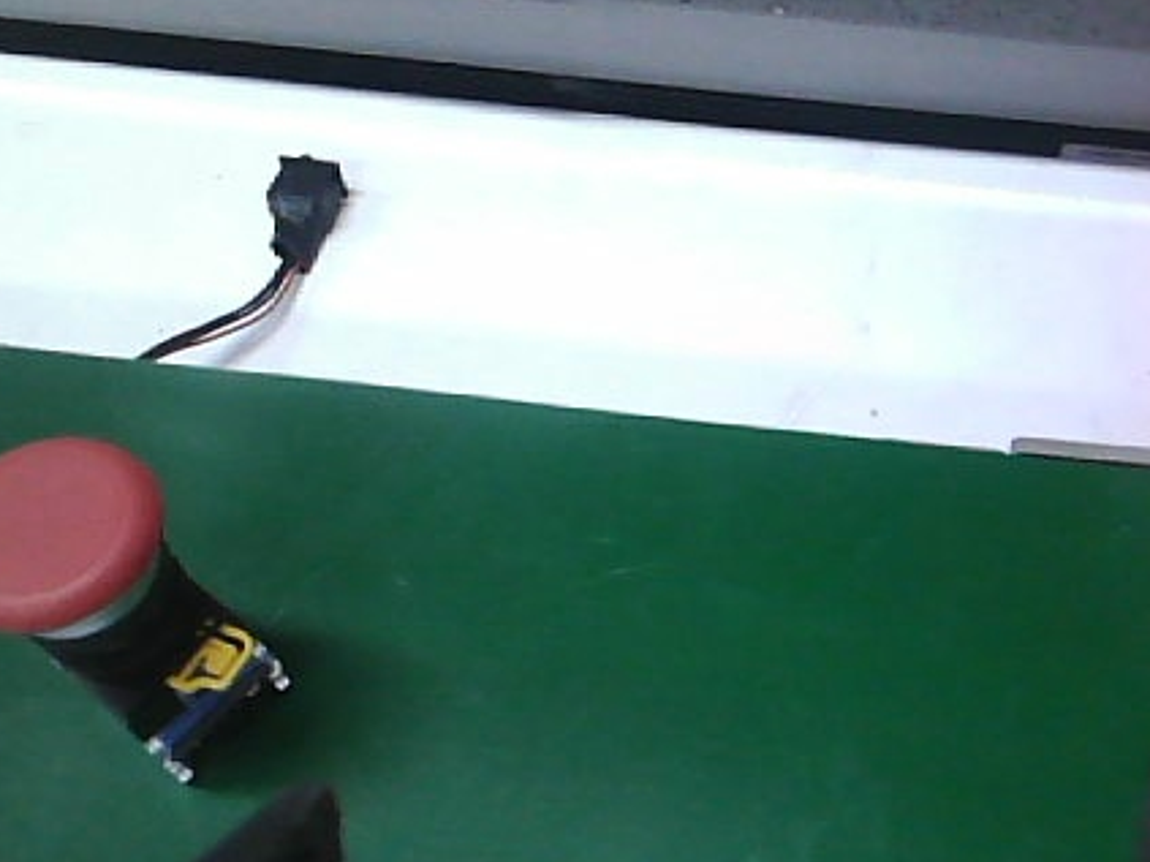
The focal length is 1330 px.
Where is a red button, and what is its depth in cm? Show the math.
Position in the image: (47, 531)
Edge pixels: (47, 441), (47, 629)
Apparent size = 629 - 441 = 188 px
Actual size ~ 3.5 cm
Depth = focal length * actual size / apparent size = 1330 * 3.5 / 188 = 24.8 cm
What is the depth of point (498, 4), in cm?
46.0
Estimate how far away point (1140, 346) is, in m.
0.431
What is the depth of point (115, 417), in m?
0.331
